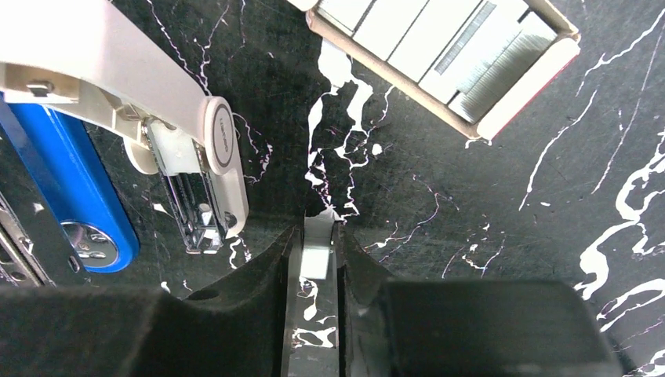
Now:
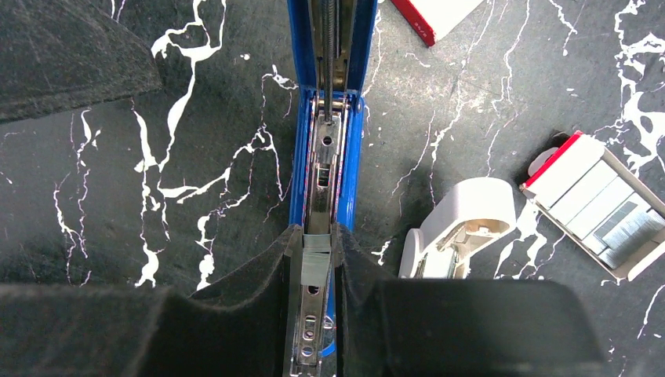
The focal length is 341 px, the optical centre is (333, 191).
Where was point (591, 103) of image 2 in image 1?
out of view
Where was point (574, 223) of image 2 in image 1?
[400, 55]
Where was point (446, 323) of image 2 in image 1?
on the gripper
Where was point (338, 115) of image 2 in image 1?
out of view
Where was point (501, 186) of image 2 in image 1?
out of view
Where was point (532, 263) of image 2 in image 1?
[359, 127]
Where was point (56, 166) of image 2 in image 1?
out of view
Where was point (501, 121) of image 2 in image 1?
out of view
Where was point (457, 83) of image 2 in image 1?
out of view
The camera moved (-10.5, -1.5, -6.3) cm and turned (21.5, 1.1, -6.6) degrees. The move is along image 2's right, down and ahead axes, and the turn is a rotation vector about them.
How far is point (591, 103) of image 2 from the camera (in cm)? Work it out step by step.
In image 1: out of view, so can't triangulate
Depth by eye ≈ 16.6 cm
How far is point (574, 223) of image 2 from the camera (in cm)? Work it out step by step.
In image 1: (400, 55)
Lens distortion: small
With the camera's turn undone = (400, 55) rotated by (-21.5, -1.1, 6.6) degrees = (396, 197)
Shift in x = 396 − 574 = -178 px
Pixels from centre = 396 − 333 = 63 px
Depth = (focal length × move right − pixels from centre × move ahead) ÷ shift = (341 × (-10.5) − 63 × (-6.3)) ÷ (-178) = (-3580.5 − (-396.9)) ÷ (-178) = -3183.6 ÷ (-178) = 17.9 cm
